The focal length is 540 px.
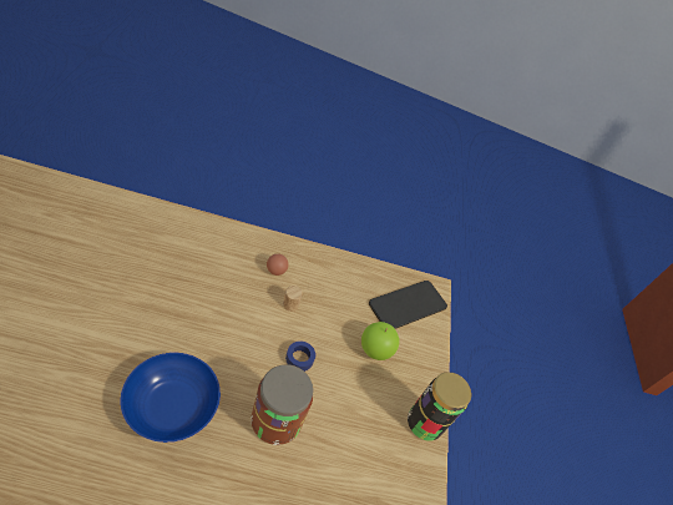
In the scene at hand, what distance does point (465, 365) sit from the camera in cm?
212.6

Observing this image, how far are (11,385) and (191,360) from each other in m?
0.265

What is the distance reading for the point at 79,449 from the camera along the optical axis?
770mm

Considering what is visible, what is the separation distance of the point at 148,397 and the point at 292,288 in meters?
0.306

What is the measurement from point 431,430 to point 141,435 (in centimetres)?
44.5

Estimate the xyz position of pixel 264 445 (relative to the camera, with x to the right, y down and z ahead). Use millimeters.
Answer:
(-111, 301, 834)

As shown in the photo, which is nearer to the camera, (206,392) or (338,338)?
(206,392)

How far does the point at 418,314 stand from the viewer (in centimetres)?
105.9

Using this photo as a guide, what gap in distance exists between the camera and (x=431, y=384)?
841 mm

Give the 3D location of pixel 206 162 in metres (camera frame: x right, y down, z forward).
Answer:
(-0.621, -0.428, 2.549)

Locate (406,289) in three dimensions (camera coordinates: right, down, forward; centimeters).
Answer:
(14.4, 7.6, 109.4)

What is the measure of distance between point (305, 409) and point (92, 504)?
12.39 inches

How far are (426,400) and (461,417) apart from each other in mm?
1238

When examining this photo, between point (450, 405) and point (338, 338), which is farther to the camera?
point (338, 338)

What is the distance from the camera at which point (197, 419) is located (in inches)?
32.48

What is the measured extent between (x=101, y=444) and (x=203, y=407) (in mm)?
152

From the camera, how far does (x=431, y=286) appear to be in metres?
1.116

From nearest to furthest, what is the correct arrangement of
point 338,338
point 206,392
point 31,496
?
1. point 31,496
2. point 206,392
3. point 338,338

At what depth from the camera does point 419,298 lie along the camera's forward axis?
1.086 meters

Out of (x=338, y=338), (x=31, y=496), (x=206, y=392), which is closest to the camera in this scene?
(x=31, y=496)

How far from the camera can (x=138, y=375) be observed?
83.3 cm

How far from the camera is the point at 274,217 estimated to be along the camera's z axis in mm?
2416
